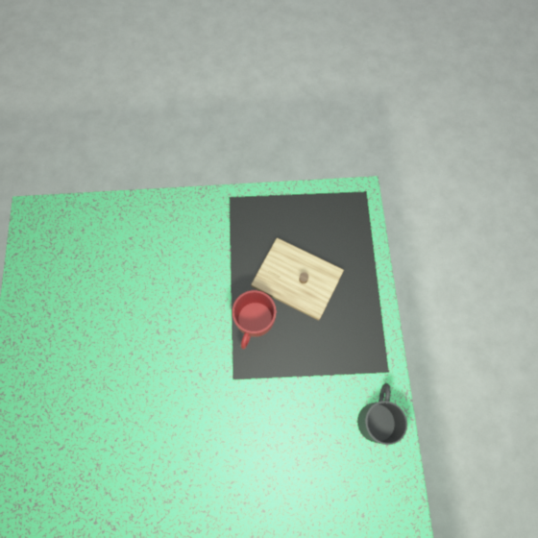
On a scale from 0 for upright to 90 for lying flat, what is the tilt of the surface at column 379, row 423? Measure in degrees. 90
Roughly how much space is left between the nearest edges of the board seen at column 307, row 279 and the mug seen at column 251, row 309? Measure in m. 0.019
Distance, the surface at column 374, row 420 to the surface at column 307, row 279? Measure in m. 0.313
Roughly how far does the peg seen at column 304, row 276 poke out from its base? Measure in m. 0.020
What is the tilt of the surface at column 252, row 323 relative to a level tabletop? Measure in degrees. 0
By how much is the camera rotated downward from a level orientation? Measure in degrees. 72
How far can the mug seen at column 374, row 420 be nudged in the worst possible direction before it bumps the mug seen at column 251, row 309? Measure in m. 0.240
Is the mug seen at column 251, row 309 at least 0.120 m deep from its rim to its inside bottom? no
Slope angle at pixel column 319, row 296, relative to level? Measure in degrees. 0
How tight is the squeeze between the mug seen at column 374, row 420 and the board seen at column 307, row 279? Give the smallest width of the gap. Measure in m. 0.181
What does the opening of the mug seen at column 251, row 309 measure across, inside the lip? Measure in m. 0.080
